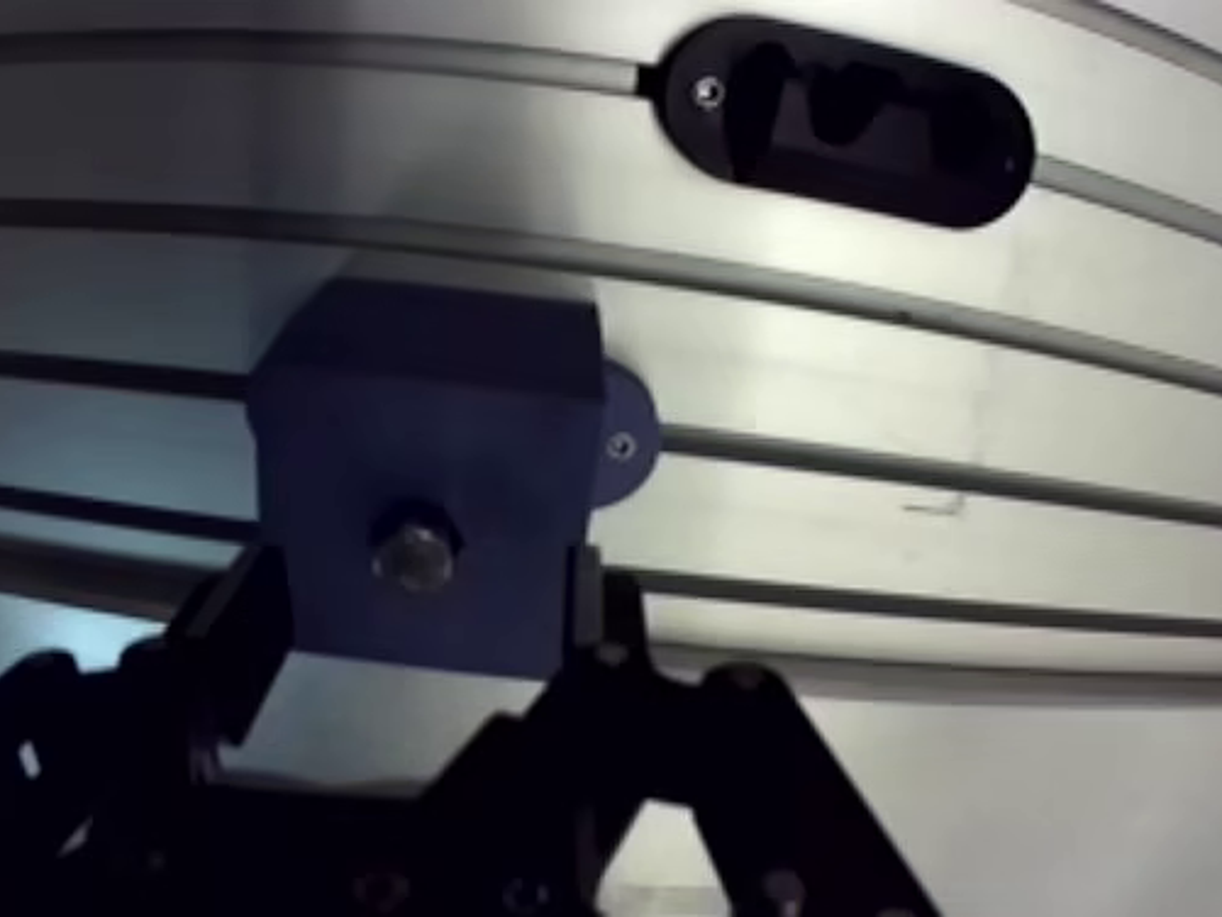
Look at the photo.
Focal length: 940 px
Prompt: is the dark blue block near x=425, y=398 over 0.1 m wide
Response: no

Prompt: 0.03 m wide hole, the bolt near x=415, y=552 pass or not
Response: yes

Prompt: i need the depth for the bolt near x=415, y=552
[m]
Response: around 0.20 m

